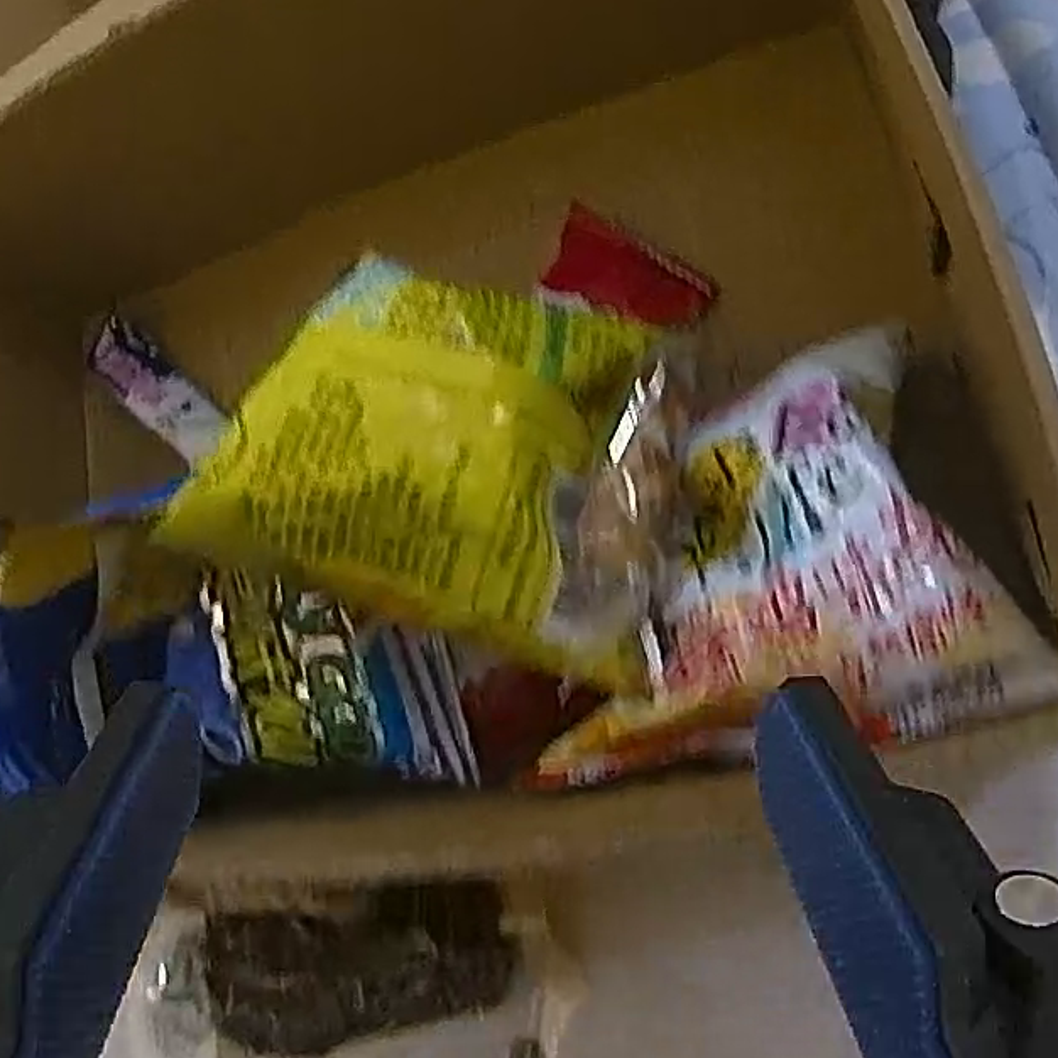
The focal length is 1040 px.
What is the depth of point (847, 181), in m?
0.240
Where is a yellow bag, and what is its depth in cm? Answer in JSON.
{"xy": [403, 475], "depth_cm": 19.0}
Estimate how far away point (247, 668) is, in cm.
24.4
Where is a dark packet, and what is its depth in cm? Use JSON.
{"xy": [352, 965], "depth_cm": 23.6}
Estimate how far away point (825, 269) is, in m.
0.238
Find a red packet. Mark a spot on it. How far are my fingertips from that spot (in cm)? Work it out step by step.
Where the fingertips would meet: at (485, 719), depth ≈ 12.9 cm
Red packet: at (622, 281), depth ≈ 24.8 cm
Ahead = object depth - fingertip depth = 24.8 - 12.9 = 11.9 cm
Right of the fingertips ≈ 3.4 cm
Down from the fingertips ≈ -7.3 cm
Total distance = √(ahead² + right² + down²) = √(11.9² + 3.4² + (-7.3)²) = 14.4 cm
